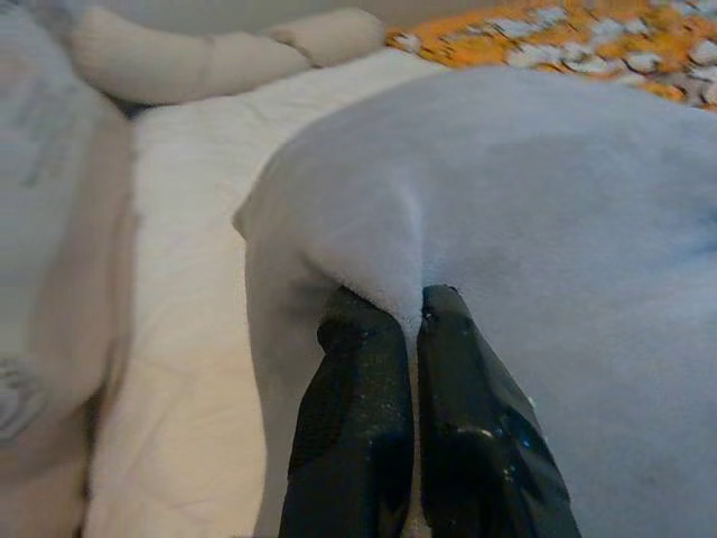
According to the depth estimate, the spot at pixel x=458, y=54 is 1.03 m from the camera.
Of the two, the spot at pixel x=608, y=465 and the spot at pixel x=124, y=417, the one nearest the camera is the spot at pixel x=608, y=465.
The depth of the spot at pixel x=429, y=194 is 0.11 m.
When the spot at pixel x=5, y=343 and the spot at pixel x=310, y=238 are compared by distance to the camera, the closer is the spot at pixel x=310, y=238.
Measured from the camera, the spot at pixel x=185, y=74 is 0.96 m away.
